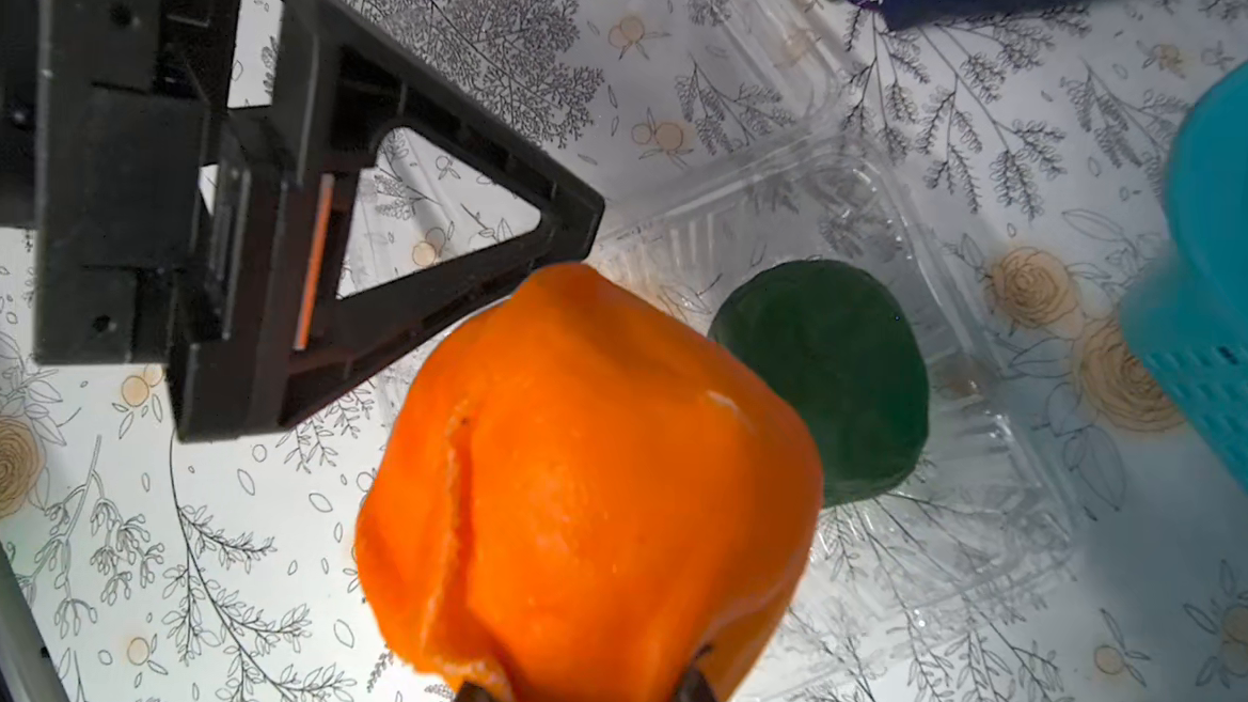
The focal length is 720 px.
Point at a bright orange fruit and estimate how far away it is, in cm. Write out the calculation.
Pixel: (587, 519)
Endpoints: (416, 379), (735, 687)
Size in the image = sqrt((735 - 416)^2 + (687 - 379)^2) = 443 px
True size ≈ 5.7 cm
Depth = focal length * true size / size in the image = 720 * 5.7 / 443 = 9.3 cm
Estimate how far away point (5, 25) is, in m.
0.11
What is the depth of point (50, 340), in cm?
12.2
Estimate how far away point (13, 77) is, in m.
0.12
